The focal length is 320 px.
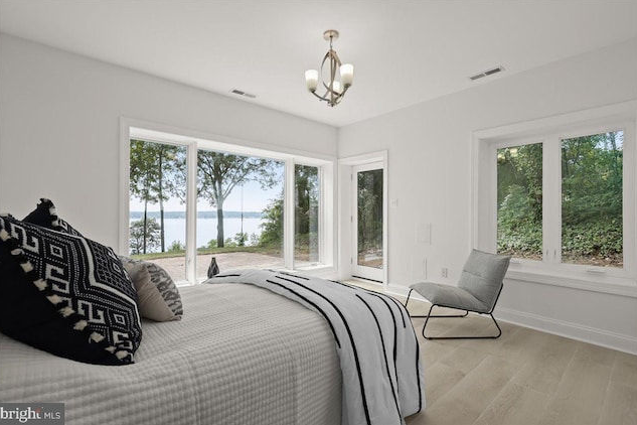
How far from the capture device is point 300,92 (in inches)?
155

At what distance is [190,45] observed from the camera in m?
2.88

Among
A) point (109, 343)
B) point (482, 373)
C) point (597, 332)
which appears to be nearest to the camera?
point (109, 343)

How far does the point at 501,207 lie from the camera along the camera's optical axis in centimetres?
383

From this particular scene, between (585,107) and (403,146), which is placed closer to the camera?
(585,107)

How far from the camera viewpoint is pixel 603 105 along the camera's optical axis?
9.57 feet

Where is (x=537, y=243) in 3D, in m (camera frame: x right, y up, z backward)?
(2.39, -0.33, -3.53)

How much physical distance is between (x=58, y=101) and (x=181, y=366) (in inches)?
121

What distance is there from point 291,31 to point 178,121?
1753 mm

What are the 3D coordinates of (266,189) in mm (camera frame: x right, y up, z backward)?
(-796, 344, -4905)

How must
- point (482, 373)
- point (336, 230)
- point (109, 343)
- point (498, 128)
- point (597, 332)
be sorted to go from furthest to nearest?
1. point (336, 230)
2. point (498, 128)
3. point (597, 332)
4. point (482, 373)
5. point (109, 343)

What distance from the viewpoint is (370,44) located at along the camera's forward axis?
9.42 ft

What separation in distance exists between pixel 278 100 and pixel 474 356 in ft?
11.7

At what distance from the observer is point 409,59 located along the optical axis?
124 inches

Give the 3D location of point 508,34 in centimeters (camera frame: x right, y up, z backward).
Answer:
(158, 148, -269)

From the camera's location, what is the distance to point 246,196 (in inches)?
183

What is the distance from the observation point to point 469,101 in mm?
3827

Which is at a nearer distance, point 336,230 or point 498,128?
point 498,128

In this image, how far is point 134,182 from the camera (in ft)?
11.9

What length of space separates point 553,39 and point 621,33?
1.66 ft

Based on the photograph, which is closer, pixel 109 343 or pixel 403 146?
pixel 109 343

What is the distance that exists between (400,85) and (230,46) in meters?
1.93

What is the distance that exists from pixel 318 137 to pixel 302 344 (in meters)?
4.21
